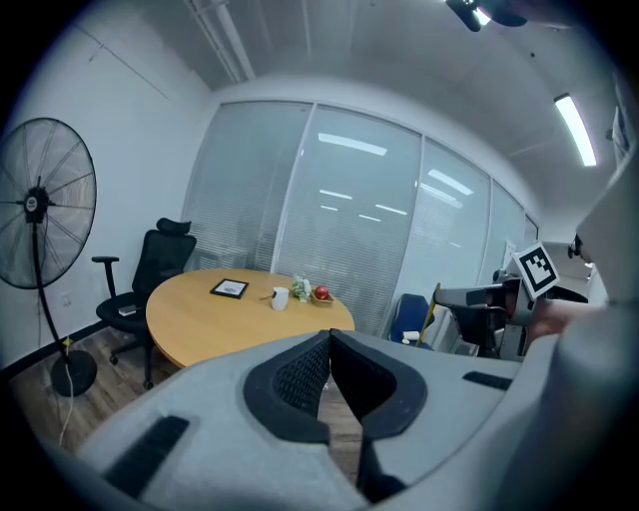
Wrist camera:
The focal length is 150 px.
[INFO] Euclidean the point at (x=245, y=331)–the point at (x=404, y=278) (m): 1.287
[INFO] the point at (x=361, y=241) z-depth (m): 1.226
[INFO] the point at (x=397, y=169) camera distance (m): 1.165
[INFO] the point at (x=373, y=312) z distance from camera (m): 1.292
